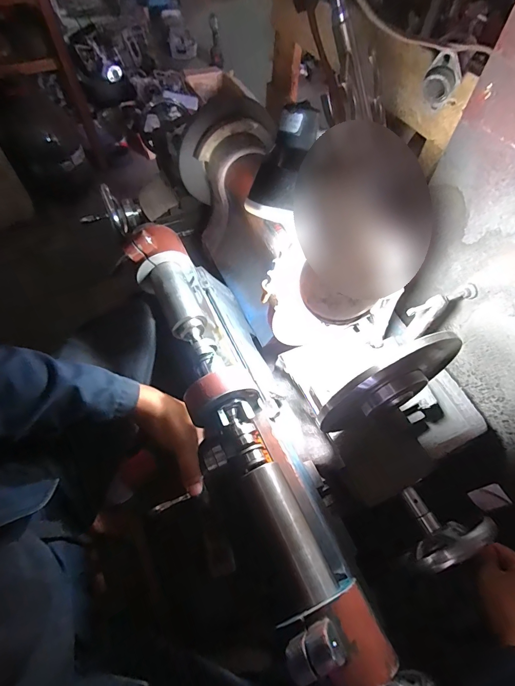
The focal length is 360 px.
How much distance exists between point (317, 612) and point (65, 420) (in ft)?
1.123

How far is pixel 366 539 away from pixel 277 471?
479 millimetres

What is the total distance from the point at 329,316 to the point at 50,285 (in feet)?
4.954

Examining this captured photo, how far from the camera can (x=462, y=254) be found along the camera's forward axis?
0.579 metres

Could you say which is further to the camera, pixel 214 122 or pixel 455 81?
pixel 214 122

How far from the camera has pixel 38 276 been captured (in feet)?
4.881

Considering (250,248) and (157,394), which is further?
(250,248)

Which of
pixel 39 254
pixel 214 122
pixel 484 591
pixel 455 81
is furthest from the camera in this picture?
pixel 39 254

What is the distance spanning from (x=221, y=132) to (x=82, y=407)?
1.559 ft

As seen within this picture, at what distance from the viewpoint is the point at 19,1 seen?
4.267ft

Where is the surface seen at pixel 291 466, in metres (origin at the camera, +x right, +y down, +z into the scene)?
(0.039, 0.140, 0.409)

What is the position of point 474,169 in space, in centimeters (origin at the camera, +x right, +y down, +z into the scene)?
(31.1, -24.8, 52.0)

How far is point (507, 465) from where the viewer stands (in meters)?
0.696

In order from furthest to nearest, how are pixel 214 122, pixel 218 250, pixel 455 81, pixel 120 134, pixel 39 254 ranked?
pixel 120 134, pixel 39 254, pixel 218 250, pixel 214 122, pixel 455 81

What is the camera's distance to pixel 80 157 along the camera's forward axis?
5.060 feet

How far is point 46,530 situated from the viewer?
16.38 inches

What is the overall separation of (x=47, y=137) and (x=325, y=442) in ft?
5.371

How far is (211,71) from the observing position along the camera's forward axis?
2090 mm

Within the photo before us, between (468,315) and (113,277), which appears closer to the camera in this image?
(468,315)

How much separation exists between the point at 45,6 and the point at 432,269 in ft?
5.538

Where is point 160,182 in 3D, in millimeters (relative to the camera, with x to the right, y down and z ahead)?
(-215, -356, 805)

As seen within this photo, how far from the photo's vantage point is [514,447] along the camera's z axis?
60.5 centimetres

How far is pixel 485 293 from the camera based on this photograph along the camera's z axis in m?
0.566
